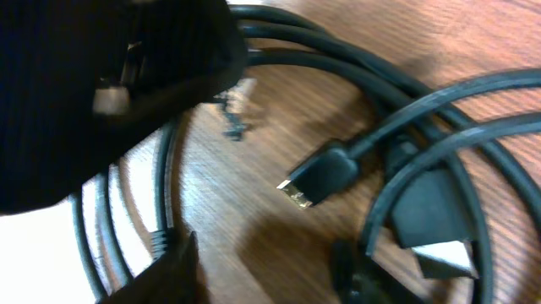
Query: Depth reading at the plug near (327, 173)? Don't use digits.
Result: nine centimetres
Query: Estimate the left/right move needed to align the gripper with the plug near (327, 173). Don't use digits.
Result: right: two centimetres
